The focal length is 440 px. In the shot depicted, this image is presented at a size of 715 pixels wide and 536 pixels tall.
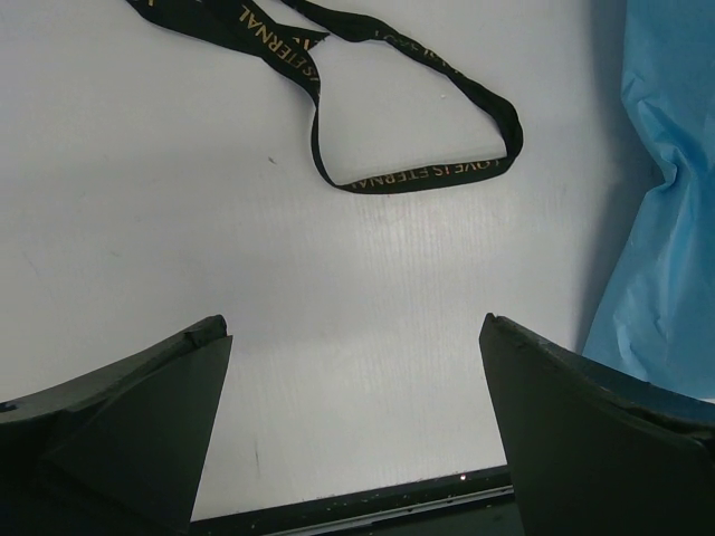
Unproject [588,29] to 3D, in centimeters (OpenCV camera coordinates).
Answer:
(17.2, -18.5, 32.7)

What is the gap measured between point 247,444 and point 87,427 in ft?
0.97

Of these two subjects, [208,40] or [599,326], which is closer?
[208,40]

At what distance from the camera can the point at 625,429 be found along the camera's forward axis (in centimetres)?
7.0

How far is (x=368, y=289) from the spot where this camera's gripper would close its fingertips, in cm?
18.8

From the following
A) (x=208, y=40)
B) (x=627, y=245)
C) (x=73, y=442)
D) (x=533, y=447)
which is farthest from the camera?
(x=627, y=245)

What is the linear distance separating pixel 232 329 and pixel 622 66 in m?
0.34

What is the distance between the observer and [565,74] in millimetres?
331

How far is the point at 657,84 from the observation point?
0.30 m

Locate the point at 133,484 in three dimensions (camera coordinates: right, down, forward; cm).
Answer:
(-4.5, 4.1, 8.5)

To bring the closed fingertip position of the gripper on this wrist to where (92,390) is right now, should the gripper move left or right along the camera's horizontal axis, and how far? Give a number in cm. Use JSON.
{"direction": "left", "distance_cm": 4.9}

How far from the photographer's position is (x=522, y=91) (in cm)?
32.9

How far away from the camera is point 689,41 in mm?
286

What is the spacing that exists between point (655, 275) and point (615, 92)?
0.14 meters

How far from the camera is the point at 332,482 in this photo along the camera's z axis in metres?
0.36

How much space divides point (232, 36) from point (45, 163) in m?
0.16

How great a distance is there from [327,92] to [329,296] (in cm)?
14.9

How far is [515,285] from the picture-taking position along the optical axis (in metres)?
0.35

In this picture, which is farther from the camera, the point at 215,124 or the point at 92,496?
the point at 215,124

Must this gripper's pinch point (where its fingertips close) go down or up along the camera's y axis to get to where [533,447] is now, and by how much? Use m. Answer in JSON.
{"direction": "down", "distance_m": 0.025}

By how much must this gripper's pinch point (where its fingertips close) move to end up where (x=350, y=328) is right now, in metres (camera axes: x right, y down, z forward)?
(-0.006, 0.024, 0.190)

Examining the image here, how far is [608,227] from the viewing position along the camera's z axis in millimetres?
351

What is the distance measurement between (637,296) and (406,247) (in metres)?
0.18

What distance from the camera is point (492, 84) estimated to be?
1.069 feet

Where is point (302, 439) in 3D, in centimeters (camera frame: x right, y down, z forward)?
(-4.6, 13.1, 34.8)

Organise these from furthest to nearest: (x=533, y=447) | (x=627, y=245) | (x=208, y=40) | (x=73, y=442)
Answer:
1. (x=627, y=245)
2. (x=208, y=40)
3. (x=533, y=447)
4. (x=73, y=442)
